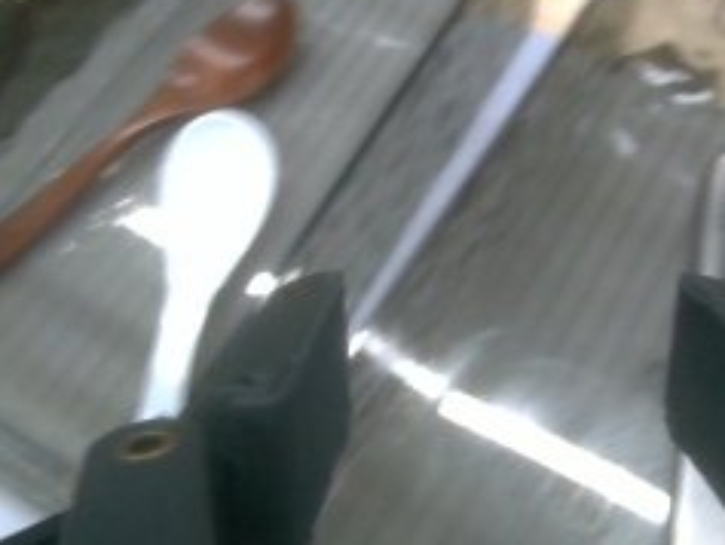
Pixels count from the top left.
Q: What's the camera depth reading for point [87, 243] in metres? Just the number.
A: 0.274
Q: Where along the depth axis is point [668, 29], counting from the camera in metres? Just the number.
A: 0.261
Q: Is the distance from the camera to point [368, 1] smaller than the distance from the camera to point [157, 433]? (Y/N)
A: N
Q: Work out whether point [4, 206] or point [438, 375] is the more distant one.
A: point [4, 206]
Q: How far is point [93, 375] from where the picture was taken in metres? Just the number.
A: 0.253
Q: Please give distance of point [87, 243] from point [157, 433]. Answer in metres. Just the number.
A: 0.222
